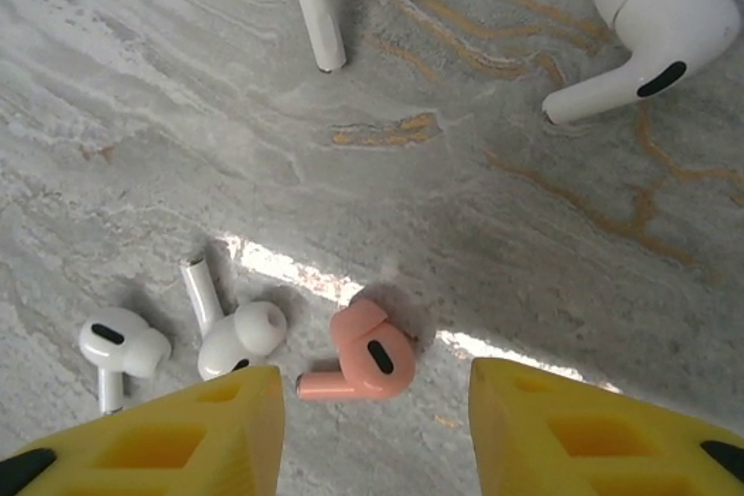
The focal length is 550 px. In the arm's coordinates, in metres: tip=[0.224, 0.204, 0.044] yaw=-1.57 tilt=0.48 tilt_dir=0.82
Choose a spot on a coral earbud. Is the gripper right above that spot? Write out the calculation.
Coral earbud: pixel (375, 351)
Spot straight below the gripper: (424, 322)
Offset right in the picture ≈ -0.009 m
Offset up in the picture ≈ -0.005 m
Picture right, in the arm's axes = (cos(yaw), sin(yaw)) = (cos(-1.57), sin(-1.57)) = (0.001, -1.000)
Picture up, in the arm's axes = (-sin(yaw), cos(yaw)) = (1.000, 0.001)
Move = offset right × picture right + offset up × picture up = -0.009 × (0.001, -1.000) + (-0.005) × (1.000, 0.001) = (-0.005, 0.009) m
Target = tip + move = (0.224, 0.204) + (-0.005, 0.009) = (0.219, 0.213) m
Distance to move = √((-0.005)² + 0.009²) = 0.010 m
Lined up (within 0.02 m)? 0.010 < 0.02, so yes
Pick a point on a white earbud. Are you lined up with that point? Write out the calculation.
White earbud: pixel (673, 21)
Spot straight below the gripper: (424, 322)
Offset right in the picture ≈ 0.045 m
Offset up in the picture ≈ 0.059 m
Picture right, in the arm's axes = (cos(yaw), sin(yaw)) = (cos(-1.57), sin(-1.57)) = (0.001, -1.000)
Picture up, in the arm's axes = (-sin(yaw), cos(yaw)) = (1.000, 0.001)
Move = offset right × picture right + offset up × picture up = 0.045 × (0.001, -1.000) + 0.059 × (1.000, 0.001) = (0.059, -0.045) m
Target = tip + move = (0.224, 0.204) + (0.059, -0.045) = (0.283, 0.159) m
Distance to move = √(0.059² + (-0.045)²) = 0.074 m
Lined up (within 0.02 m)? 0.074 ≥ 0.02, so no
